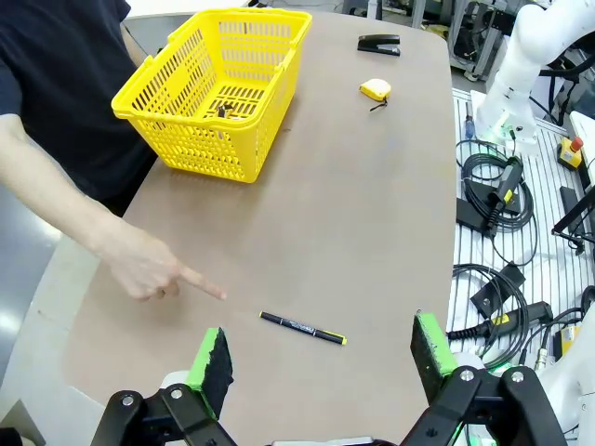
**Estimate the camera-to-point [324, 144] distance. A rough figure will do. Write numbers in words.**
six hundred fifty-three millimetres

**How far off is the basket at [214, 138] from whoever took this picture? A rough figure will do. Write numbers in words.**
four hundred seventy-one millimetres

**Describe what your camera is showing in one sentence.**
A person in a dark shirt points across a brown table holding a plastic basket, a stapler, a small yellow item and a marker, with robot equipment and cables off to the right.

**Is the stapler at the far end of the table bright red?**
No, the stapler is black.

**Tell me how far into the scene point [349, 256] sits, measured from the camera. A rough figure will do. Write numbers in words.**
five hundred thirty-seven millimetres

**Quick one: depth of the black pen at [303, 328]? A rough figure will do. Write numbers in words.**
four hundred seventy-seven millimetres

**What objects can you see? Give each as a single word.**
Basket, stapler, marker, table, hand, cables

